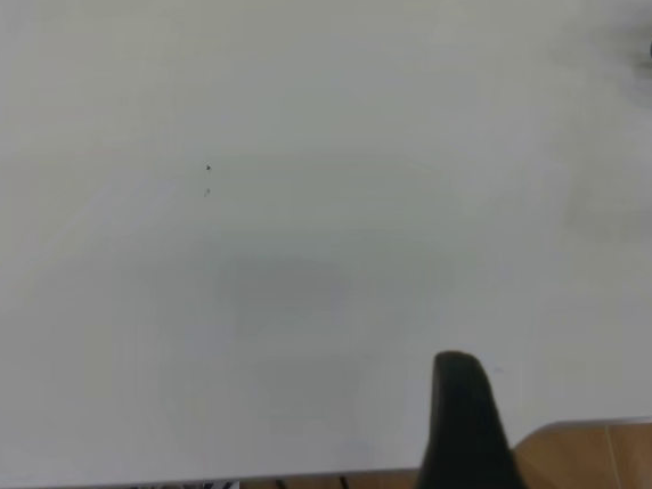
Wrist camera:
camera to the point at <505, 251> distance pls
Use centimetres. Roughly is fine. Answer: 52
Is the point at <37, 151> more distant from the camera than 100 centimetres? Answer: No.
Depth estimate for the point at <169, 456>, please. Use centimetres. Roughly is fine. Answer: 47
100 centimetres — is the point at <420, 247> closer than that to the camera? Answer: Yes.
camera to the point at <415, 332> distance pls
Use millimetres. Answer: 499
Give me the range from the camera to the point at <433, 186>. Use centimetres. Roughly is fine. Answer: 55
